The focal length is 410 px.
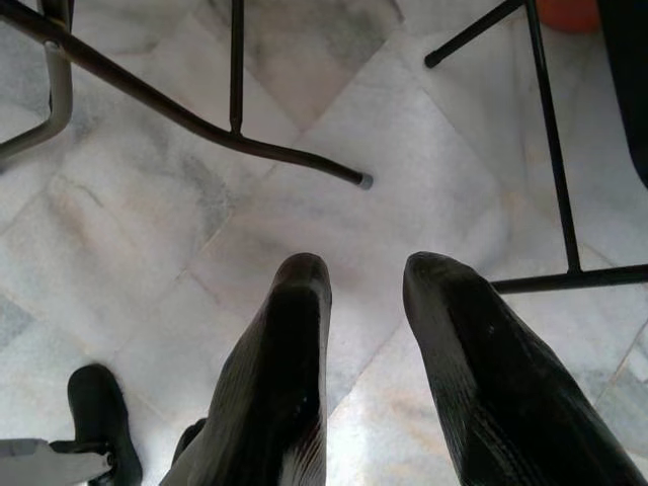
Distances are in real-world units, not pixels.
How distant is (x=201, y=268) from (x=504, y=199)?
0.52 m

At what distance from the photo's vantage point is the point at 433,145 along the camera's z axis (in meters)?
0.71

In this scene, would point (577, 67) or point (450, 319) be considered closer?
point (450, 319)

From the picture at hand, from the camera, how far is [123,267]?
655 millimetres

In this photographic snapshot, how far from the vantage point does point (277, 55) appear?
2.401 feet

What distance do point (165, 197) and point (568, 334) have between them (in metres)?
0.70

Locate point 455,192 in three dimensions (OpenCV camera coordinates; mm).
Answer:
(226, -86, 699)

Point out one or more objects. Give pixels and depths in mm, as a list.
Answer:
- tiled floor (152, 232): 666 mm

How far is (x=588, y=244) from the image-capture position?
70.4 centimetres

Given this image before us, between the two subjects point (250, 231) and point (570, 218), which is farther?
point (250, 231)

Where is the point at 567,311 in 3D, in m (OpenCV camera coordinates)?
(0.408, 0.113, 0.679)

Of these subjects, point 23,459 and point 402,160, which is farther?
point 402,160

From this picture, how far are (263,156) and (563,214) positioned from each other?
413mm

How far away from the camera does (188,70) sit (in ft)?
2.39

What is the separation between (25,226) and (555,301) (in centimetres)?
88.3

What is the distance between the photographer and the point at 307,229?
67.5 cm

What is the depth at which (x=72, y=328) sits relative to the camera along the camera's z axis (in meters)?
0.64

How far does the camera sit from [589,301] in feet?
2.25
